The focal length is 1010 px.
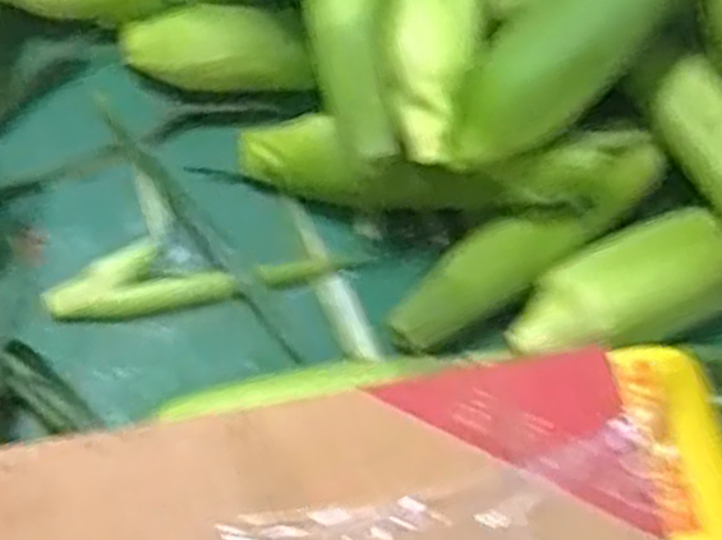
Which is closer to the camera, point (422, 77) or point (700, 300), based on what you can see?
point (422, 77)

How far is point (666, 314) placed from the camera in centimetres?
61.3

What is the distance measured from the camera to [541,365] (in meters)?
0.432

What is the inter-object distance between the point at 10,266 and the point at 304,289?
0.193 metres

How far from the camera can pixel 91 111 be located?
68.7cm

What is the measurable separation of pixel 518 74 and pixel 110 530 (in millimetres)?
337

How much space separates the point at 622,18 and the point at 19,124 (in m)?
0.396

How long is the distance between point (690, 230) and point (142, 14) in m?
0.388

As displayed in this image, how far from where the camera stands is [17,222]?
65.3 cm

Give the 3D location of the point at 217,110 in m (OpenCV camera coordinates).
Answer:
(-0.098, -0.109, 0.688)

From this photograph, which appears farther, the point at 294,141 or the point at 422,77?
the point at 294,141

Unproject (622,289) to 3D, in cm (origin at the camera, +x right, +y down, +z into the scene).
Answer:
(15.4, 1.2, 61.0)

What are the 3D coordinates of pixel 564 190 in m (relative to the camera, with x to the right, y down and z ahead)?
(0.119, -0.047, 0.608)

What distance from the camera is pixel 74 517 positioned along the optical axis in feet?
1.269

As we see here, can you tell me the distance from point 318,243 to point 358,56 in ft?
0.425

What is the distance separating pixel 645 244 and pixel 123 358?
0.331 meters

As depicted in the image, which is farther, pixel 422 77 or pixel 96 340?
pixel 96 340

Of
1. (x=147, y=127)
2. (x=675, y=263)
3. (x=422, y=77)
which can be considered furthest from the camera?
(x=147, y=127)

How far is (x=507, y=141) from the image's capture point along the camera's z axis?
22.87 inches

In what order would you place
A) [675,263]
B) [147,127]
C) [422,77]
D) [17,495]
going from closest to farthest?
[17,495] < [422,77] < [675,263] < [147,127]

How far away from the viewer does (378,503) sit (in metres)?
0.400

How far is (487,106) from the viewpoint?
22.48 inches

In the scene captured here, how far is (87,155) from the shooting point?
674mm
